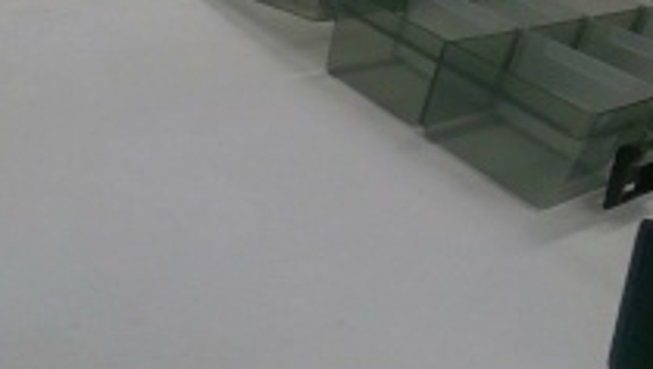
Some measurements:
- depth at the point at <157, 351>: 6.7 inches
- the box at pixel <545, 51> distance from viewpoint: 11.9 inches
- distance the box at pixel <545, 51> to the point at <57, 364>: 9.1 inches
